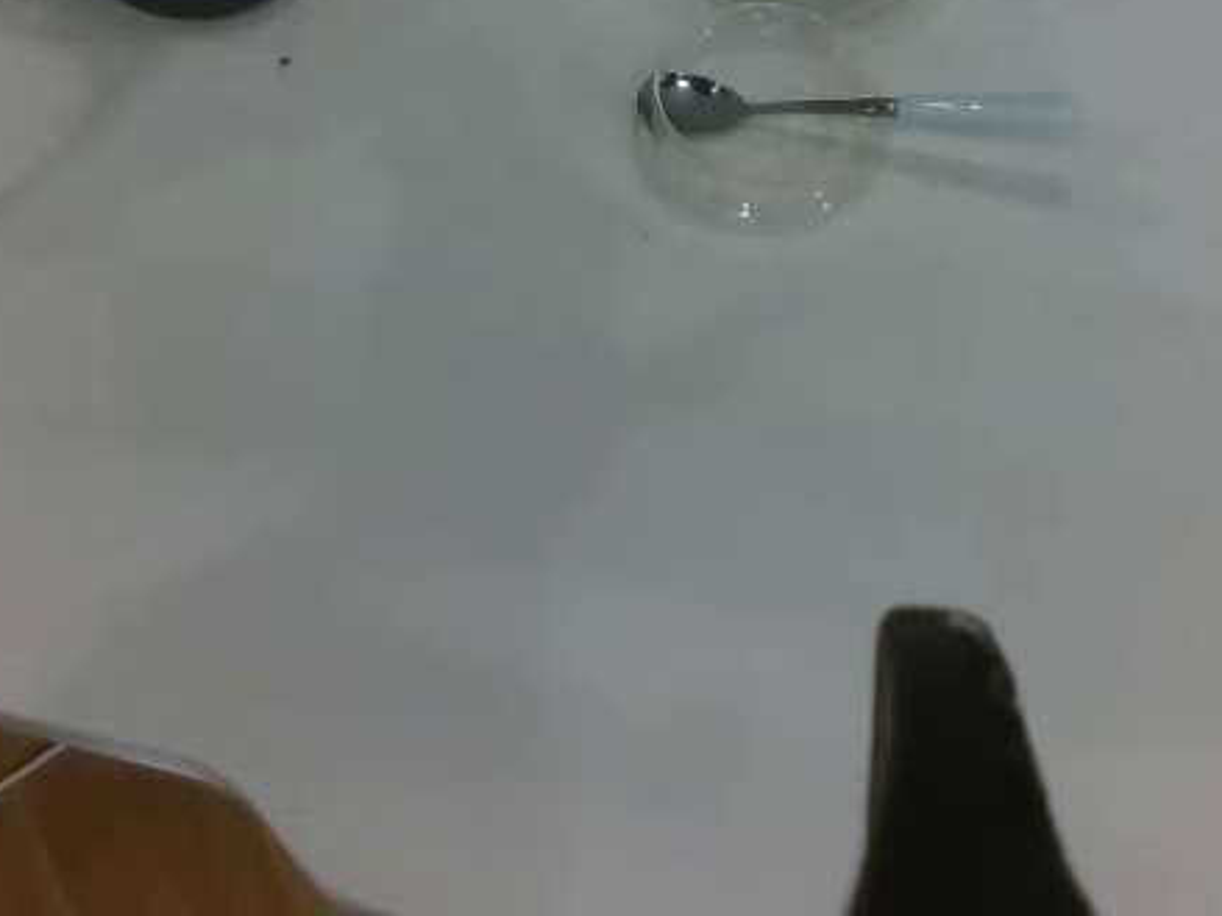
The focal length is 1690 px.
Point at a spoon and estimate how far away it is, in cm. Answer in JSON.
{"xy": [702, 107], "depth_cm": 57.1}
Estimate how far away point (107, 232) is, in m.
0.549
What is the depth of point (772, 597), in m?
0.484
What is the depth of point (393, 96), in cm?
57.5
